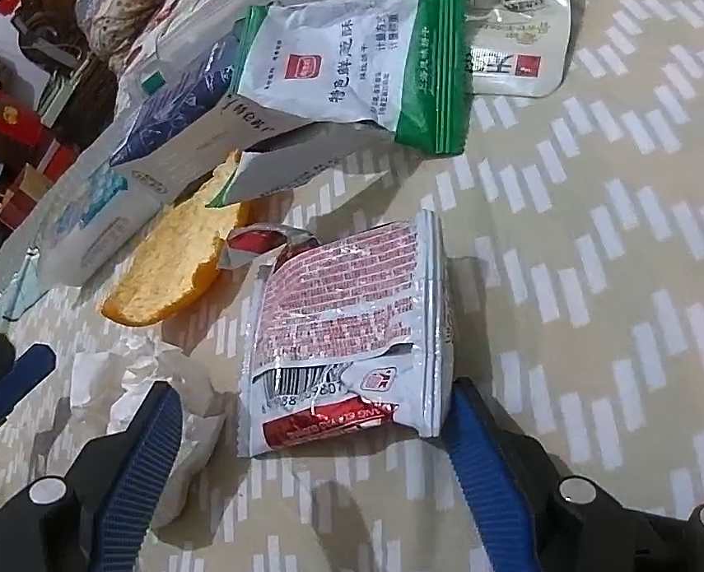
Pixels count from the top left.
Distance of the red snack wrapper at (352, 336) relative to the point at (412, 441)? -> 1.3 in.
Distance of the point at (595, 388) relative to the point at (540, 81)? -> 4.0 in.
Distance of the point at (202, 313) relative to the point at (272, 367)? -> 3.5 in.
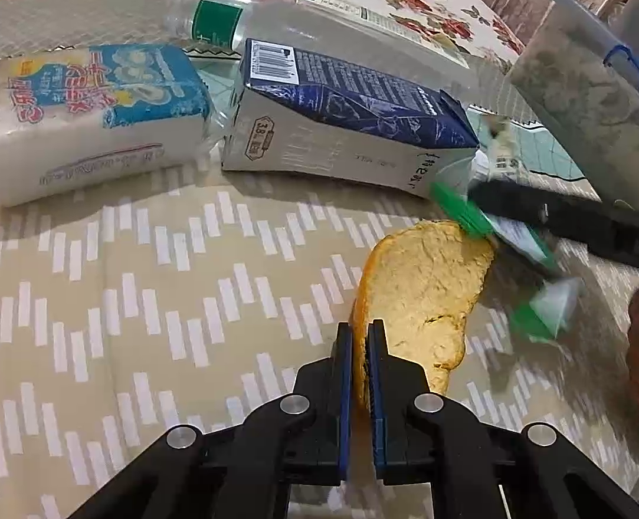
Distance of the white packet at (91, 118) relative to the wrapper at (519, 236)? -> 7.9 in.
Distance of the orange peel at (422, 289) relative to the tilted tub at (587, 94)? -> 22.8 in.
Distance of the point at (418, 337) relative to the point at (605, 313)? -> 8.5 in.
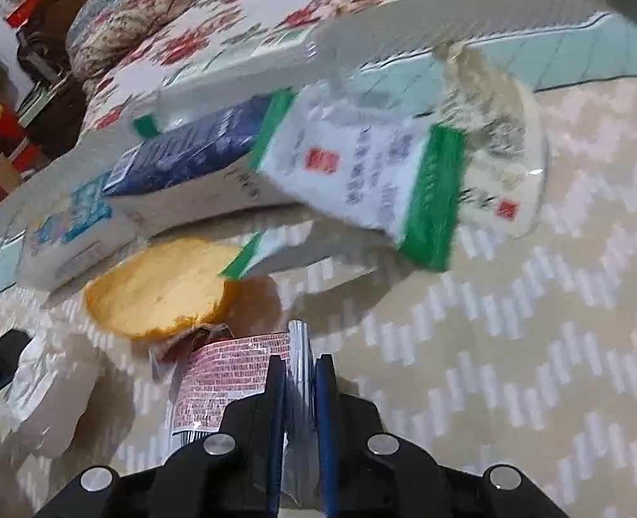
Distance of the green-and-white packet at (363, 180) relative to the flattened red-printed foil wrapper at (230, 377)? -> 3.7 in.
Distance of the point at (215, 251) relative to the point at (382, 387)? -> 3.8 in.
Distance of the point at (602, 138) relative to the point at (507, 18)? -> 6.8 in.
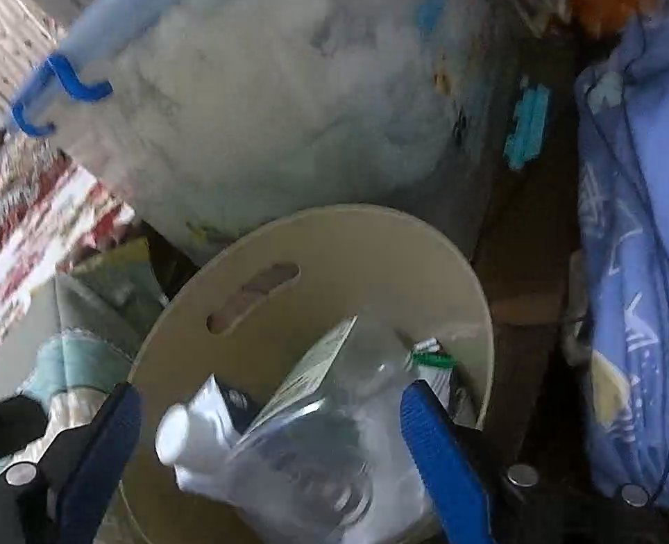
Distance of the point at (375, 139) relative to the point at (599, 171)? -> 10.2 in.
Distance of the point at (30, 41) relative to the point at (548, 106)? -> 66.7 in.
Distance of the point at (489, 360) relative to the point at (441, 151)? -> 8.8 in.
